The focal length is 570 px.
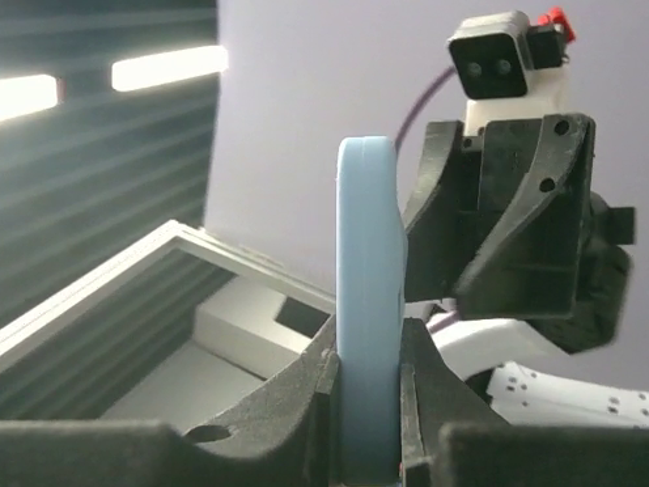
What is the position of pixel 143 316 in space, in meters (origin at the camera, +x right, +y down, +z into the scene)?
(-1.023, 0.418, 3.412)

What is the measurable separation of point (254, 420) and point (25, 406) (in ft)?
10.529

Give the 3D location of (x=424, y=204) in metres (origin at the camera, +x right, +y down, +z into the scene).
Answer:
(0.052, -0.020, 0.287)

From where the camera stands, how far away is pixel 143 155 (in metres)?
2.959

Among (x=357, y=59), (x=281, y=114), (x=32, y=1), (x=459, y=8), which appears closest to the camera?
(x=459, y=8)

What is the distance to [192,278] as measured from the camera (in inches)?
146.31

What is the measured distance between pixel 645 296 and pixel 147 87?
8.062 feet

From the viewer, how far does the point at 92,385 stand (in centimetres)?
325.1

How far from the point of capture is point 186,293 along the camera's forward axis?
372.3 cm

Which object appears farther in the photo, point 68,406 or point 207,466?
point 68,406

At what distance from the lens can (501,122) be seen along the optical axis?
0.299 meters

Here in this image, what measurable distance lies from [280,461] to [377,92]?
77.6 cm

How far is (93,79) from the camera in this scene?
2.520 m

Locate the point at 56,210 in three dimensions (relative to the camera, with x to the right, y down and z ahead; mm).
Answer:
(-1144, -143, 2628)

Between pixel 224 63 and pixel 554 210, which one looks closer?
pixel 554 210

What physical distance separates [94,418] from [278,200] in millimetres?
2887

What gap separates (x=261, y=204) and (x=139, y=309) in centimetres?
259.4

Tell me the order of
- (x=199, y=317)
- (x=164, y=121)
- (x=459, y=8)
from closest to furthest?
(x=459, y=8) < (x=164, y=121) < (x=199, y=317)

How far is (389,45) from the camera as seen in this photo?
759 millimetres

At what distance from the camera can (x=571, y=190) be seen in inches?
10.32

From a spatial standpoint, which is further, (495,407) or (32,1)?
(32,1)

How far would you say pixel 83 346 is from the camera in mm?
3072

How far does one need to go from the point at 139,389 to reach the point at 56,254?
120.9 centimetres
